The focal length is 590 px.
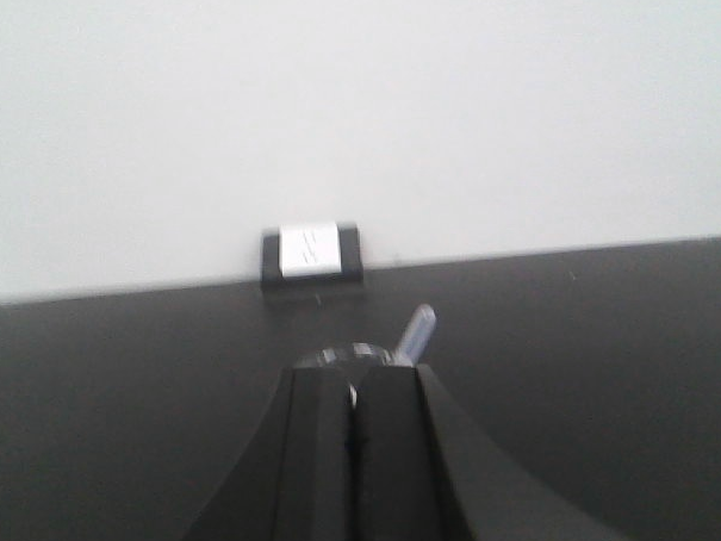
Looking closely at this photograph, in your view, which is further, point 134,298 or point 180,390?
point 134,298

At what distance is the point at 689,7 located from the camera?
822 millimetres

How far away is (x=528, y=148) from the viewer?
872mm

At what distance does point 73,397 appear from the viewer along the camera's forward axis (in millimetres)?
580

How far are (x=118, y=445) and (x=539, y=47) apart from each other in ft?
2.390

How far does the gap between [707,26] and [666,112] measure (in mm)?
126

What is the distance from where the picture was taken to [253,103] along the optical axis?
83.5cm

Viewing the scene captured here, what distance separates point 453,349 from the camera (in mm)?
608

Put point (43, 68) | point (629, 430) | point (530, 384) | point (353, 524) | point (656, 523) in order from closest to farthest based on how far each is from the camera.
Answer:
point (353, 524) → point (656, 523) → point (629, 430) → point (530, 384) → point (43, 68)

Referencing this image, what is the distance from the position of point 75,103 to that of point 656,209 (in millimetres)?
867

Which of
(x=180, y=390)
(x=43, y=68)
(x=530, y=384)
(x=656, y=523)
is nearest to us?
(x=656, y=523)

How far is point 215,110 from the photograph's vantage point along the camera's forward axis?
835 millimetres

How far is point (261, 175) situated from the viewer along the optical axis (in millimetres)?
867

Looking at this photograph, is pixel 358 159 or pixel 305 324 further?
pixel 358 159

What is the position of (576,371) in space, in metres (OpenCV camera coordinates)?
(0.196, 0.092, 0.543)

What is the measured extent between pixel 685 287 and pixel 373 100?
474 mm

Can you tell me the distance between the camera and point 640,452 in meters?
0.421

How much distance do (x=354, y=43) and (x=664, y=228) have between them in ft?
1.794

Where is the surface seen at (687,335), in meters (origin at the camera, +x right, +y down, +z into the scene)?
(0.323, 0.064, 0.594)

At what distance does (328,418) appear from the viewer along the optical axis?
0.098 metres

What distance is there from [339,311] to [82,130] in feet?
1.495

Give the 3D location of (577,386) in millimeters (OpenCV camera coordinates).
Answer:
(186, 100, 515)

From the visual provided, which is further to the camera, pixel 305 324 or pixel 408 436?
pixel 305 324
